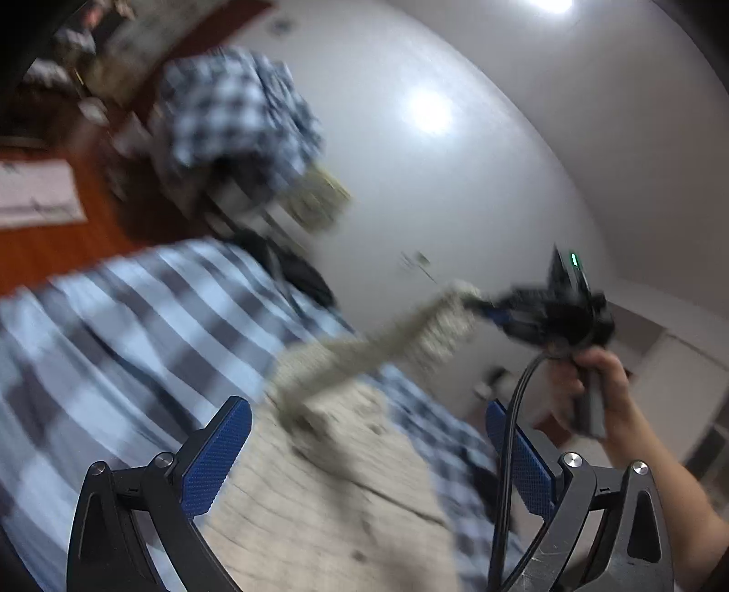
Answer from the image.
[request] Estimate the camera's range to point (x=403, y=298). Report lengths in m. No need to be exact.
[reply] 2.23 m.
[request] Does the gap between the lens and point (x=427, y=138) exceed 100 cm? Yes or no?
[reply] Yes.
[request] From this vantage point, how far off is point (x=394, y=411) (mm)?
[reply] 859 mm.
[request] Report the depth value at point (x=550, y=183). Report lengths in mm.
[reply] 1861 mm.
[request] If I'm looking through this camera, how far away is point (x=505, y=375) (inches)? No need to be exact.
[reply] 89 in.
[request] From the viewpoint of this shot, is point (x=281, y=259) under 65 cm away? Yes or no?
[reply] No.
